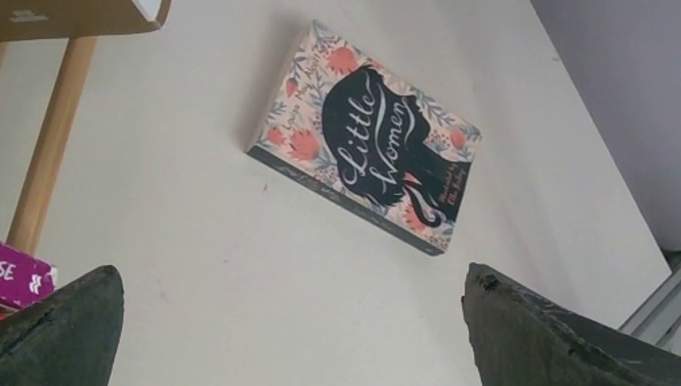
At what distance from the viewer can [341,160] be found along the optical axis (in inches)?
19.19

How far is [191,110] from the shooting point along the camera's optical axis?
0.451m

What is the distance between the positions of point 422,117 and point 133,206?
0.273 metres

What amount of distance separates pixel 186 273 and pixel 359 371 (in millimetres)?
163

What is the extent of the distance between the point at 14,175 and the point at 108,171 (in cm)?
6.1

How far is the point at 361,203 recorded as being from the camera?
488 mm

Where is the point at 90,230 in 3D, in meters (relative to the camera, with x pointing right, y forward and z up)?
(-0.172, 0.385, -0.026)

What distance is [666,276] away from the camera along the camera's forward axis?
0.728m

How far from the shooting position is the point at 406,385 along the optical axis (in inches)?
19.13

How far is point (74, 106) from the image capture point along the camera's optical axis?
12.45 inches

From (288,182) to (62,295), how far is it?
0.368m

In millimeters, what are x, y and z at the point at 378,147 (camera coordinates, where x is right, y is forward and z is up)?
(32, 509, 40)

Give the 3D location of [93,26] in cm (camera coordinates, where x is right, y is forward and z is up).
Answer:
(-13.7, 31.2, 9.2)

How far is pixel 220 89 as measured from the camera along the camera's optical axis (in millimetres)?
471

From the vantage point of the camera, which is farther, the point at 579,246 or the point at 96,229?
the point at 579,246

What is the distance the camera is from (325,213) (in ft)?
1.613

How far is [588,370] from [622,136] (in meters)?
0.776

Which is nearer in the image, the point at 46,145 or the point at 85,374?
the point at 85,374

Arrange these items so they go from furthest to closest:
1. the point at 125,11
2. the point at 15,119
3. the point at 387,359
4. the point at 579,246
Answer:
1. the point at 579,246
2. the point at 387,359
3. the point at 15,119
4. the point at 125,11

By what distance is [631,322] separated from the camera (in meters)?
0.672

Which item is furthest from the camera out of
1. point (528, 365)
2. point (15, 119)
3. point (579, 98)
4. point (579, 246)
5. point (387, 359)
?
point (579, 98)

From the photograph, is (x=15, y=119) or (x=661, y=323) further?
(x=661, y=323)

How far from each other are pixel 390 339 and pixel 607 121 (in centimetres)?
48.1
